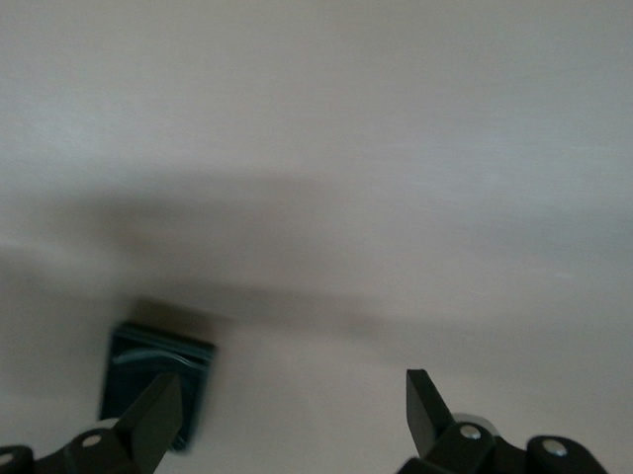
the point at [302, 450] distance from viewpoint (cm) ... 27.6
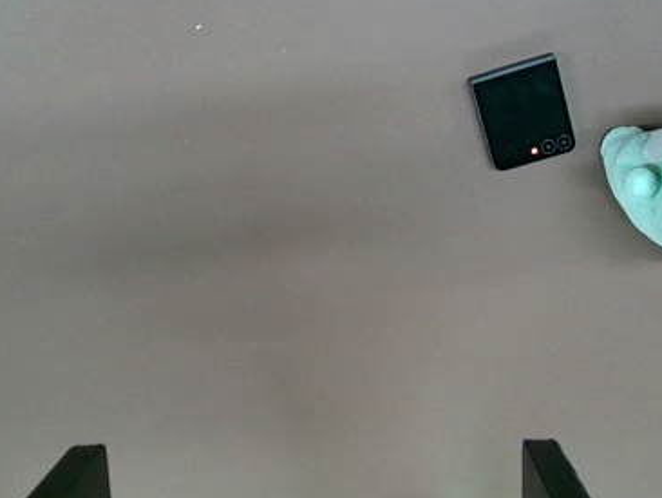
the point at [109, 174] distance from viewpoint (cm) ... 62.1
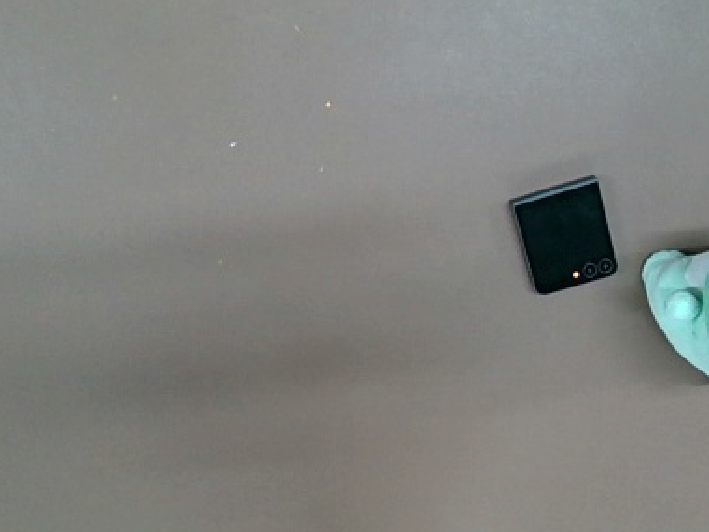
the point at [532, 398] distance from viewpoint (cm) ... 61.1
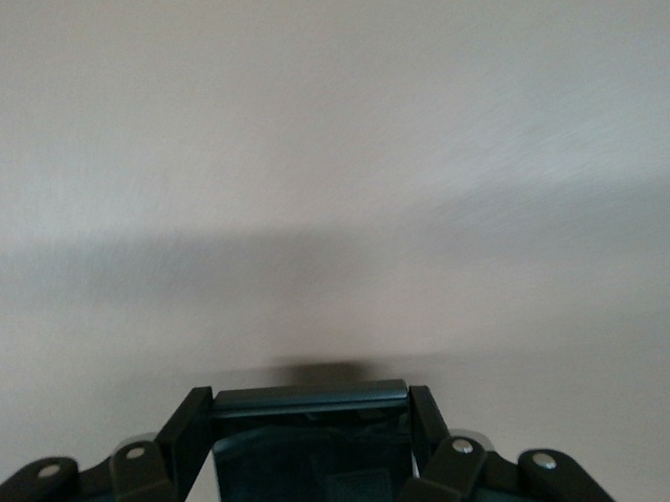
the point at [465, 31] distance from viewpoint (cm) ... 16.5
